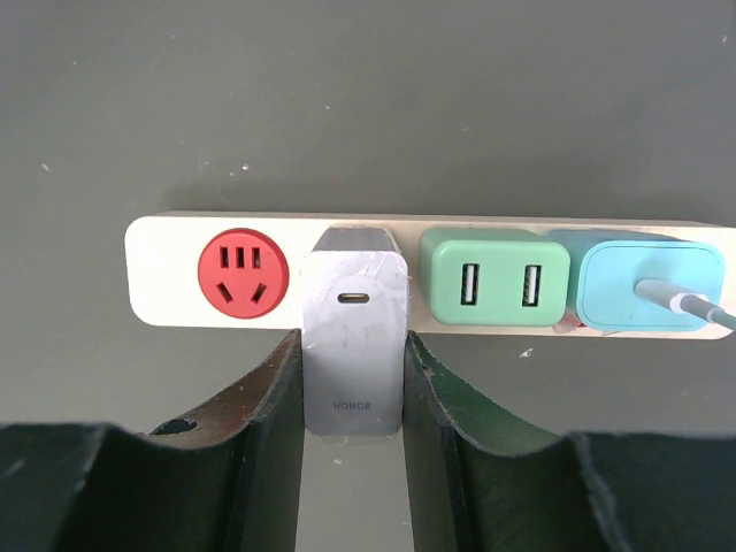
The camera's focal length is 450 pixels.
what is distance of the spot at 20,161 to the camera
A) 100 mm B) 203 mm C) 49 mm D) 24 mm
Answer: B)
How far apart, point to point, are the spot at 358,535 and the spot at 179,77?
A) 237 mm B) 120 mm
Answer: A)
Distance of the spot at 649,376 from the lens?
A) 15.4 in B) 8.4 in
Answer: B)
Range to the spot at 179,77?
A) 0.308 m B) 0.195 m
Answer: B)
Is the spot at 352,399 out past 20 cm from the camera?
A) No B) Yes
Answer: A)
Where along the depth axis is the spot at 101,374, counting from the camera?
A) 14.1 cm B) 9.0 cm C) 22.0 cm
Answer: C)
